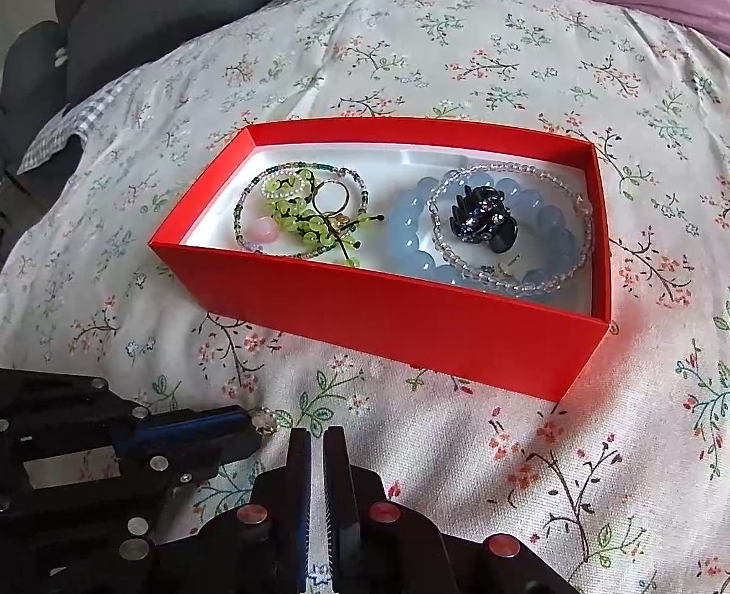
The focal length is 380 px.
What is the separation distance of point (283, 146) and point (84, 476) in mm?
214

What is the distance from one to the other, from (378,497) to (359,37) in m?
0.38

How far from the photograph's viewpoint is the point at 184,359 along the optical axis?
179 mm

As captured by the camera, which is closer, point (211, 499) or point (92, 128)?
point (211, 499)

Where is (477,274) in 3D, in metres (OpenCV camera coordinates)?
(0.036, -0.008, 0.118)

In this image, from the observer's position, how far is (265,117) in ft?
0.95

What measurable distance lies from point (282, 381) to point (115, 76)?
959mm

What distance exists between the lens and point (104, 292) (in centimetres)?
22.3

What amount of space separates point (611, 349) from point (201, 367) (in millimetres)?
189

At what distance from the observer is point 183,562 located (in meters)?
0.06

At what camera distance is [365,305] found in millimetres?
127

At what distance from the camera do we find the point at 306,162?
0.593 ft

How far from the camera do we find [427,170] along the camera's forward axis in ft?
0.54

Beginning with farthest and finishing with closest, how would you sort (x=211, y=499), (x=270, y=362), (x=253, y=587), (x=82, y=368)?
(x=82, y=368), (x=270, y=362), (x=211, y=499), (x=253, y=587)

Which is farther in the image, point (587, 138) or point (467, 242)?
point (587, 138)

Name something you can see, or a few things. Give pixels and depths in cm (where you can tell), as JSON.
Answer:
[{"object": "floral bedspread", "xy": [626, 463], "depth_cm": 10.8}, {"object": "small silver beaded trinket", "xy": [267, 421], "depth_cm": 15.2}, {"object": "clear bead strand", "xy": [582, 228]}, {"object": "red box", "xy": [378, 308], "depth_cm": 12.6}, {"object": "green bead bracelet", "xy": [304, 218]}, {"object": "blue bead bracelet", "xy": [409, 233]}]

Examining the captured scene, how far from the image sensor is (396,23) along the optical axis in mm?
307

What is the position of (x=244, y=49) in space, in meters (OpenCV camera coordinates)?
(-0.134, -0.309, 0.382)
